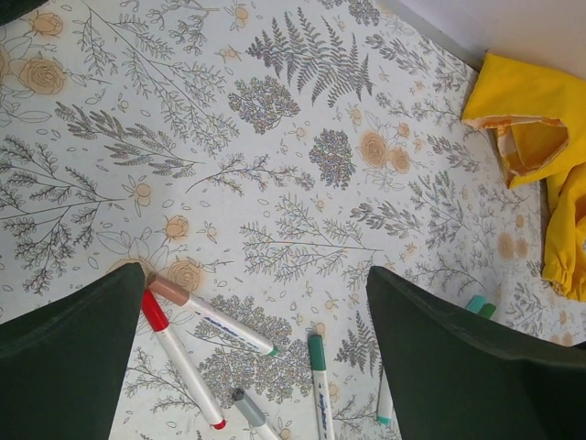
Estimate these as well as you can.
From the camera's point of view, how much farther is the spot at (518,184) than the spot at (369,212)?
Approx. 15.6 cm.

Is the spot at (278,275) more distant from the camera than 20 cm?
Yep.

distance from the spot at (518,184) to the spot at (369,212)?
Approx. 28.8 cm.

quick q: the spot at (119,115) farther from cam than the spot at (461,183)?
Nope.

